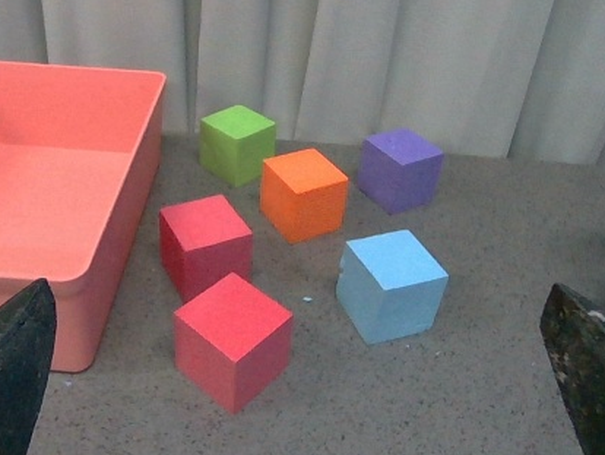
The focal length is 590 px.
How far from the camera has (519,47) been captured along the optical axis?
0.66 meters

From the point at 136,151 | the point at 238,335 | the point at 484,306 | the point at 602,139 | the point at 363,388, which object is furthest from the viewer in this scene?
the point at 602,139

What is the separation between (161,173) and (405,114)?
0.30m

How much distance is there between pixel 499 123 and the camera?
28.33 inches

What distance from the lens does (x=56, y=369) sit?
15.74 inches

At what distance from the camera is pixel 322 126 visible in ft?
2.34

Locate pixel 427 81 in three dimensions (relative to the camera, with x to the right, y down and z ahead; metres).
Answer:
(0.143, -0.169, 0.683)

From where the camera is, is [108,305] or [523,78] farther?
[523,78]

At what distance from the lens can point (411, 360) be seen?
0.46m

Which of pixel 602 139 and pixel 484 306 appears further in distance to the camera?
pixel 602 139

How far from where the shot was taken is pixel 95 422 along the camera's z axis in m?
0.38

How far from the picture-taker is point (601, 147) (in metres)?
0.74

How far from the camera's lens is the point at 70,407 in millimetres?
386

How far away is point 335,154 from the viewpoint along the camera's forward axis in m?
0.71

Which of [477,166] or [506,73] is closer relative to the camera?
[506,73]

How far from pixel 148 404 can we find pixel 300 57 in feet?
1.42

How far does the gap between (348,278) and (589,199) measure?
14.44 inches

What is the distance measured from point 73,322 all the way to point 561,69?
60.3 cm

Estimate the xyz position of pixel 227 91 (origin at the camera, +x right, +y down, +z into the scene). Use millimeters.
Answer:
(-89, -161, 679)

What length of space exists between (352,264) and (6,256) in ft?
0.99

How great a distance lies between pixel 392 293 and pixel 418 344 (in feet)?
0.21

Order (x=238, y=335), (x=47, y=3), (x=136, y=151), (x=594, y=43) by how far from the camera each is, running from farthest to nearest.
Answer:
1. (x=594, y=43)
2. (x=47, y=3)
3. (x=136, y=151)
4. (x=238, y=335)

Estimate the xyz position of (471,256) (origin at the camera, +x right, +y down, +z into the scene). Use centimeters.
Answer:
(16.0, 2.7, 58.2)
